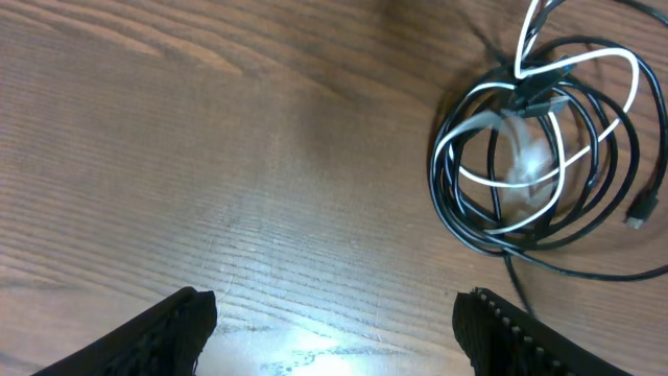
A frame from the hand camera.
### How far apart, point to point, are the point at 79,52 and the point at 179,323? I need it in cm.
around 25.4 cm

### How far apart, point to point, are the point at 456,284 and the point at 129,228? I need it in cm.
around 25.2 cm

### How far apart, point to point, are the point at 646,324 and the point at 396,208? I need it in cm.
around 22.8 cm

